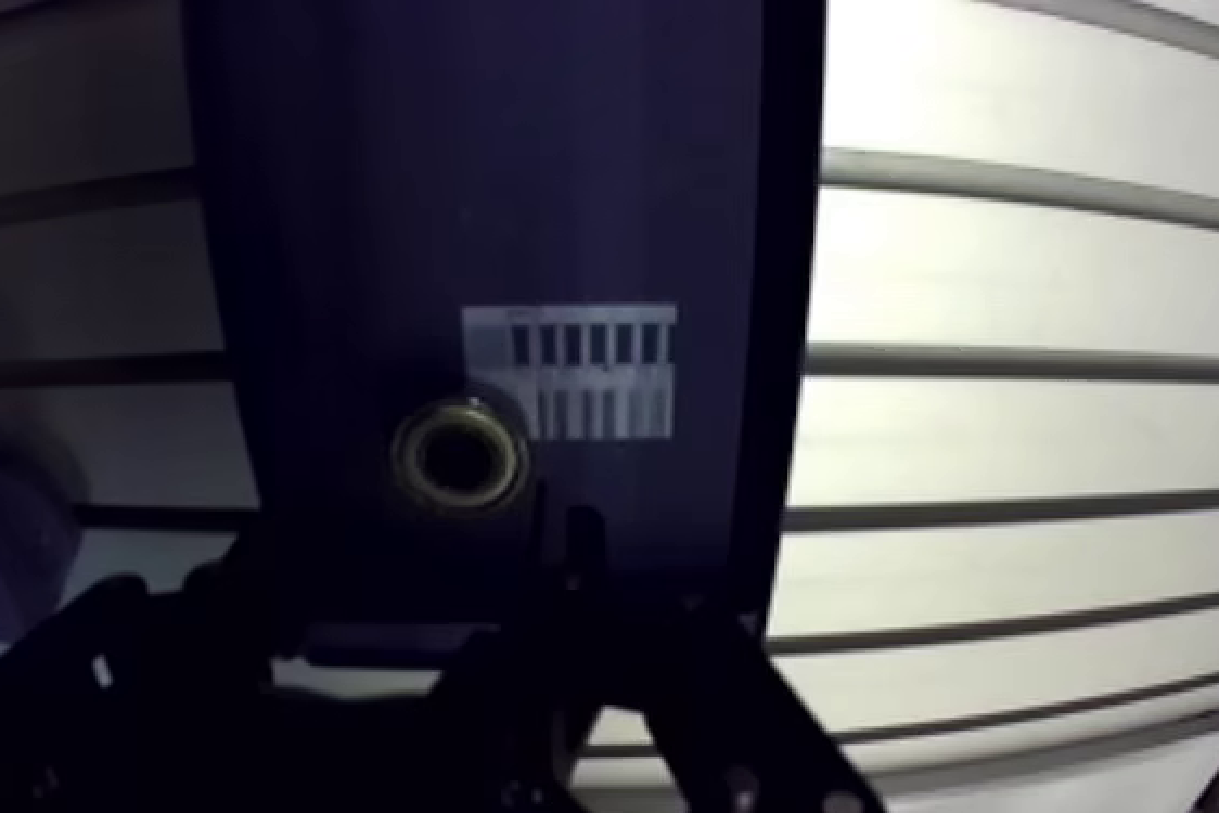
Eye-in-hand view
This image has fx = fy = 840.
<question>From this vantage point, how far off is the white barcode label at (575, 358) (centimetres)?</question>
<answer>It's about 19.9 centimetres away.</answer>
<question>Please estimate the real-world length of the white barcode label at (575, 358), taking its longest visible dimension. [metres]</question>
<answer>Probably 0.049 metres.</answer>
